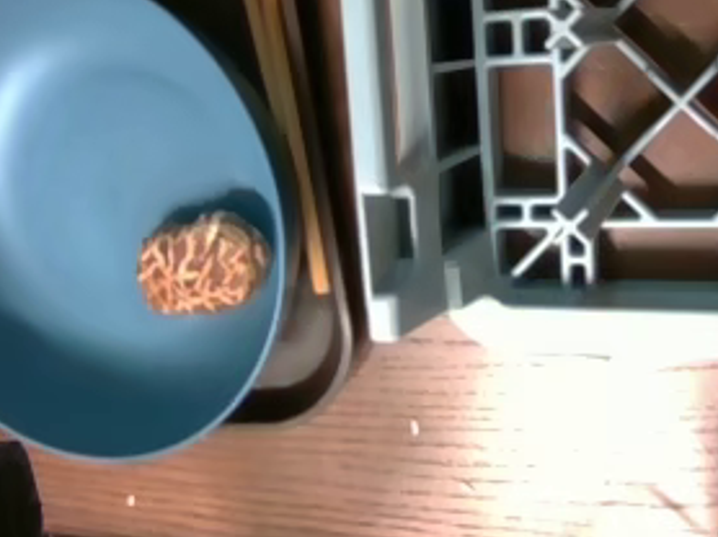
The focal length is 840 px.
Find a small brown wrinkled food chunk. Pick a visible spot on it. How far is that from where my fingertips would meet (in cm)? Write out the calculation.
Where the fingertips would meet: at (473, 510), depth ~ 9.5 cm
Small brown wrinkled food chunk: at (205, 259), depth ~ 34.0 cm
Forward = object depth - fingertip depth = 34.0 - 9.5 = 24.5 cm
Right of the fingertips ~ -10.9 cm
Down from the fingertips ~ -1.2 cm
Distance = sqrt(forward**2 + right**2 + down**2) = sqrt(24.5**2 + (-10.9)**2 + (-1.2)**2) = 26.8 cm
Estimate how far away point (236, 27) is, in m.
0.34
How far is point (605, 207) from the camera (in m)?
0.28
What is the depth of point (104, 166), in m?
0.37
